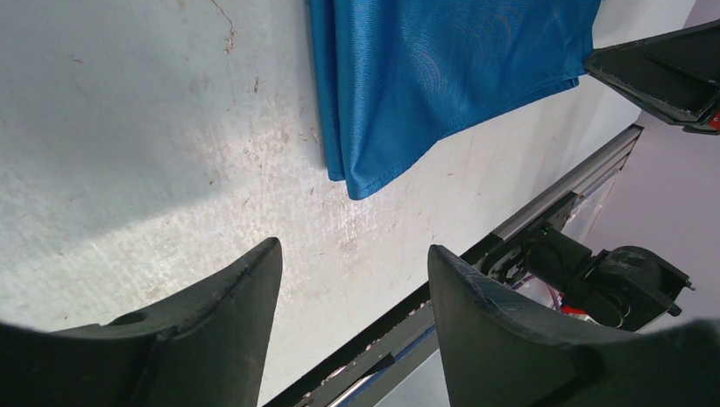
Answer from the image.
Of the two, pixel 258,356 and pixel 213,249, which is closest to the camera?
(A) pixel 213,249
(B) pixel 258,356

B

How much more remote from the camera is pixel 458,17 than pixel 60,221?
(A) 4.7cm
(B) 10.9cm
(C) 7.2cm

C

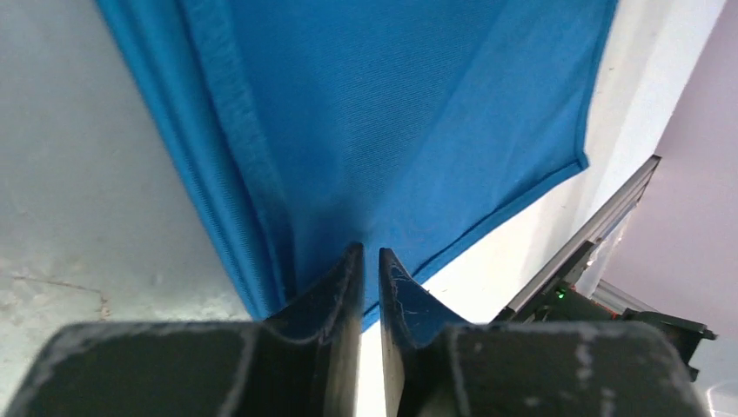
Of the two, pixel 59,284 and pixel 587,147, which is closest to the camera?
(A) pixel 59,284
(B) pixel 587,147

A

How much more remote from the camera is pixel 595,49 than pixel 297,144?
(A) 15.5cm
(B) 4.8cm
(C) 10.5cm
(D) 7.1cm

C

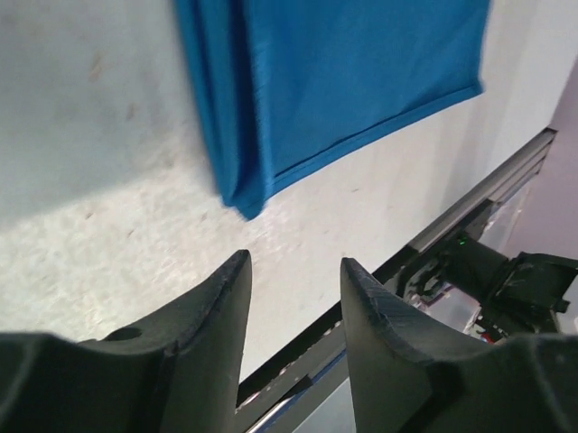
Of the two, pixel 210,118 and pixel 569,151, which is closest to the camera?
(A) pixel 210,118
(B) pixel 569,151

A

How much more remote from the camera is pixel 303,365 than pixel 158,171?
(A) 18.7cm
(B) 9.8cm
(C) 35.5cm
(D) 67.3cm

A

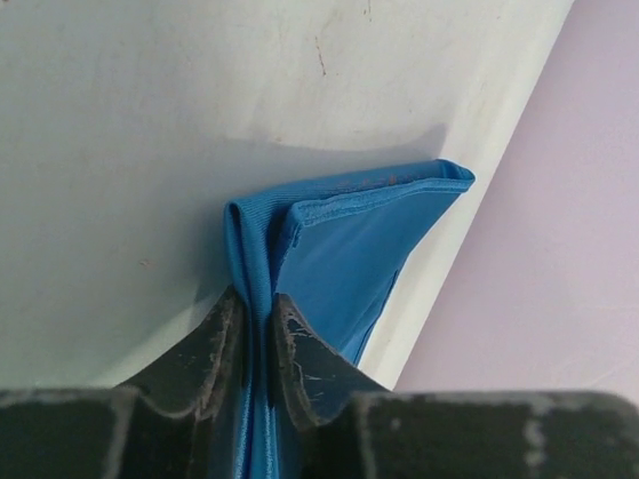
Of the two, pixel 250,278 and pixel 452,216, which is closest to the camera?
(A) pixel 250,278
(B) pixel 452,216

A

How much more remote from the camera is pixel 570,318 than pixel 92,192?
(A) 15.6cm
(B) 56.4cm
(C) 29.6cm
(D) 8.2cm

B

